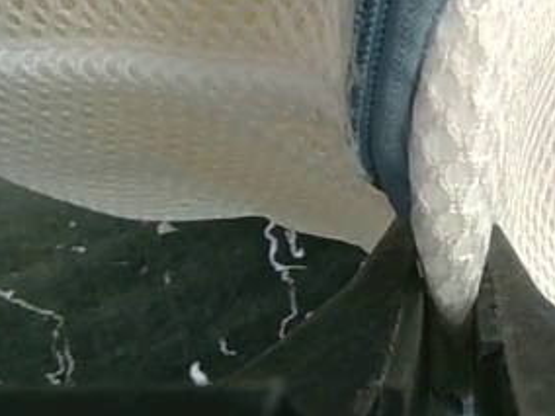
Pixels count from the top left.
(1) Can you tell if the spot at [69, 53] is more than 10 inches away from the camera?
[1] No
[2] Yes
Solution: 1
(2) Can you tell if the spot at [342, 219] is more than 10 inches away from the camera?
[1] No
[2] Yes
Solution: 1
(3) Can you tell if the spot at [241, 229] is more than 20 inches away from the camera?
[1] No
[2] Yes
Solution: 1
